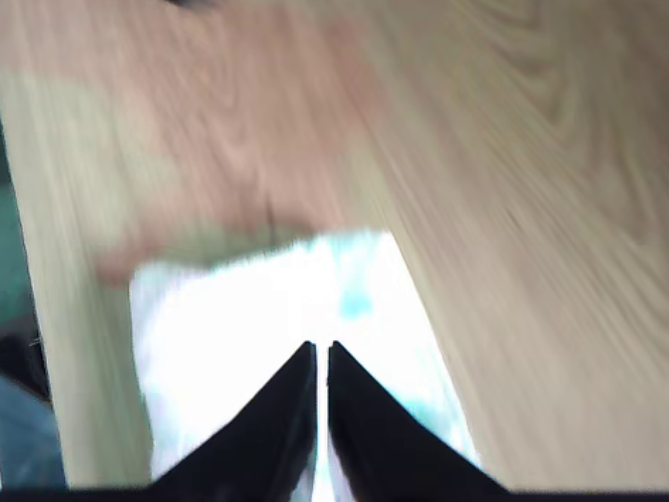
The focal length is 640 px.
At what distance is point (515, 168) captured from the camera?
322mm

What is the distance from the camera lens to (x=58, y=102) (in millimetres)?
331

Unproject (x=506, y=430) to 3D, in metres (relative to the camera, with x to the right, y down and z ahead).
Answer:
(0.073, 0.076, 0.279)

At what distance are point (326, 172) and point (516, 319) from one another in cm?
11.4

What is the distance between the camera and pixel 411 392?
27.1cm

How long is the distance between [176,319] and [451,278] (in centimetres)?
12.6

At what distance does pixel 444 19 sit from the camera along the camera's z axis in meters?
0.354

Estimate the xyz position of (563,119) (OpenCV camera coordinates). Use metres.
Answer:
(0.117, -0.067, 0.333)

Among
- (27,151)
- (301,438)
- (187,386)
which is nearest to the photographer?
(301,438)

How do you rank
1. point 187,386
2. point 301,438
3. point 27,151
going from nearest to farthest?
point 301,438 < point 187,386 < point 27,151

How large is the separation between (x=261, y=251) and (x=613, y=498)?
0.835 ft

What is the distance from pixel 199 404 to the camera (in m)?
0.259

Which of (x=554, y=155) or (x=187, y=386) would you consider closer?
(x=187, y=386)

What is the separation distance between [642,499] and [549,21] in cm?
34.4

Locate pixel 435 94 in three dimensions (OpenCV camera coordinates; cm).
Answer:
(5.3, -8.3, 33.7)

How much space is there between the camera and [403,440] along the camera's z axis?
0.298ft

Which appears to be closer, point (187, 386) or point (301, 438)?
point (301, 438)

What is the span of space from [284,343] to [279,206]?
7.3 centimetres

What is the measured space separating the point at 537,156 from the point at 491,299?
0.080 meters

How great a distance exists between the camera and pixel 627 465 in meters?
0.275

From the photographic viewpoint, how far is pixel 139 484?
0.877 feet

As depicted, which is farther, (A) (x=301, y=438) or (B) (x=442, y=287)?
(B) (x=442, y=287)

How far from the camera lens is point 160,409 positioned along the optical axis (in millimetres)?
258
